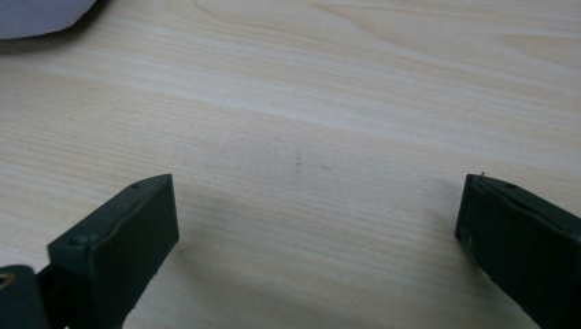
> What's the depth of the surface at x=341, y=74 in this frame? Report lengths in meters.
approximately 0.132 m
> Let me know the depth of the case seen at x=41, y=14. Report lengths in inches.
approximately 5.2 in
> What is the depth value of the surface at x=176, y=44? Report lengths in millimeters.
approximately 144 mm
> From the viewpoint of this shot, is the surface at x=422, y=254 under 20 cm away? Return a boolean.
true
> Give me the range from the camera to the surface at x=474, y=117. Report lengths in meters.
approximately 0.120 m
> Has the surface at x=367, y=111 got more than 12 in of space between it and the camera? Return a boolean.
false
